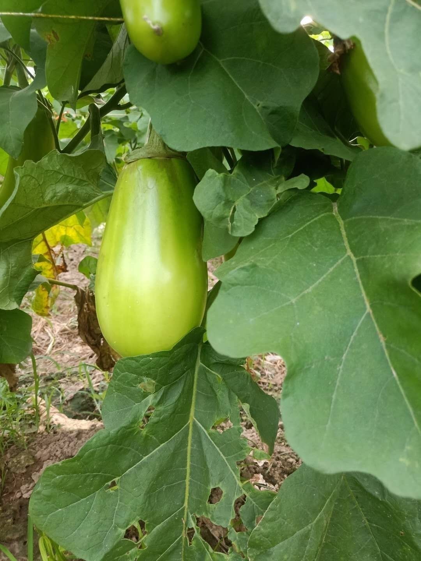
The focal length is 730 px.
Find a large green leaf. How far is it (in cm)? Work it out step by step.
Pixel: (242, 194)
Edges: (201, 212), (305, 176)
Size in the image = sqrt((305 - 201)^2 + (212 - 176)^2) = 110 px
True size: about 7.7 cm
Distance = focal length * true size / size in the image = 730 * 7.7 / 110 = 51.1 cm
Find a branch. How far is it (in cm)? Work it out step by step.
Pixel: (102, 113)
Edges: (63, 153), (125, 86)
Size in the image = sqrt((125 - 63)^2 + (153 - 86)^2) = 91 px
True size: about 8.7 cm
Distance = focal length * true size / size in the image = 730 * 8.7 / 91 = 69.8 cm
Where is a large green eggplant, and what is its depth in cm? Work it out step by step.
Pixel: (151, 258)
Edges: (142, 353), (159, 157)
Size in the image = sqrt((159 - 142)^2 + (353 - 157)^2) = 197 px
True size: about 15.0 cm
Distance = focal length * true size / size in the image = 730 * 15.0 / 197 = 55.6 cm
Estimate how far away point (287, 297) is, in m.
0.470
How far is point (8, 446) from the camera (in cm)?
92.6
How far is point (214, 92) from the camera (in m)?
0.514
